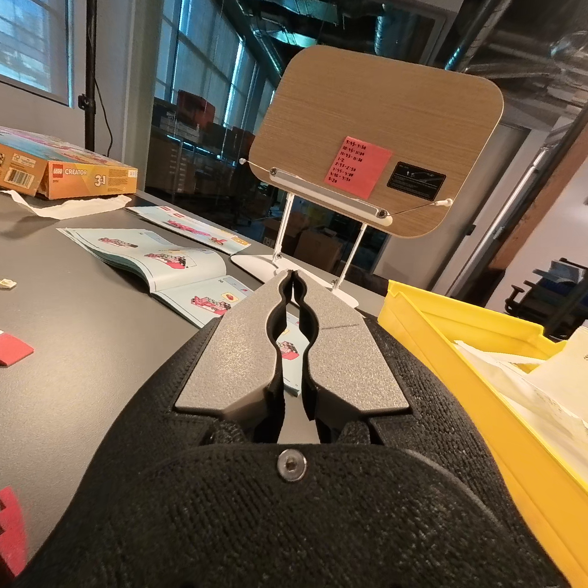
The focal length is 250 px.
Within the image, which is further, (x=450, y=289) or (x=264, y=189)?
(x=264, y=189)

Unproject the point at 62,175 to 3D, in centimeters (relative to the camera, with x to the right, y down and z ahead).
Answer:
(-37.9, -19.4, 40.3)

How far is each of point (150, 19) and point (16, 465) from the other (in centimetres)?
412.5

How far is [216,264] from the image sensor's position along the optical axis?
0.366m

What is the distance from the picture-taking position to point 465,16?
84.65 inches

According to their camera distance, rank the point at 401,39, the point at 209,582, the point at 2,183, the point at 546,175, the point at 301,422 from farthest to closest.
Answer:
the point at 401,39 → the point at 546,175 → the point at 2,183 → the point at 301,422 → the point at 209,582

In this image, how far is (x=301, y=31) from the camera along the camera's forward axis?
3.432 m

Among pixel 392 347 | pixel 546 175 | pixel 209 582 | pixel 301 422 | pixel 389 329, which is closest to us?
pixel 209 582

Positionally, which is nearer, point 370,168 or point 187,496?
point 187,496

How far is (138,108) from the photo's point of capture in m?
2.850

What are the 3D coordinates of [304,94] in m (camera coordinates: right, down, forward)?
(0.017, -0.336, 0.416)

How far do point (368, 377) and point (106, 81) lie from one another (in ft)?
12.786

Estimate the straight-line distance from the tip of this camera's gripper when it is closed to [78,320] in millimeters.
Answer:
192

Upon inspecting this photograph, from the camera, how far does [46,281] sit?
0.772 ft

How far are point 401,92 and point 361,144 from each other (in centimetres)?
8.9

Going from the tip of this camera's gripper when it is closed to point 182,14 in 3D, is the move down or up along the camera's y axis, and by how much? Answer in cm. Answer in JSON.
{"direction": "up", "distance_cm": 360.0}

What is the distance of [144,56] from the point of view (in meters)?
2.692

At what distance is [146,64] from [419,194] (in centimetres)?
384.8

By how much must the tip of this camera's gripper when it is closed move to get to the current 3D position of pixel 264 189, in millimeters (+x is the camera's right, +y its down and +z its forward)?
(-521, -1817, 4151)

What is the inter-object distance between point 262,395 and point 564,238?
4.565 meters

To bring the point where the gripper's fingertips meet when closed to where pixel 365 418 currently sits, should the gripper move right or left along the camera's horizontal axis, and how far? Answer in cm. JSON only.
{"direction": "right", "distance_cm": 1.9}

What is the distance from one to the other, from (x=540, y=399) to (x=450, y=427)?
8.02 inches

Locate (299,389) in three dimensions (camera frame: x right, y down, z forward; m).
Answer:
(0.005, 0.085, 0.222)

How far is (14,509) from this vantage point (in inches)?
3.76

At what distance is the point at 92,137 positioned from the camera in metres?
0.812

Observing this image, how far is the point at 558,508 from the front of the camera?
0.320 ft
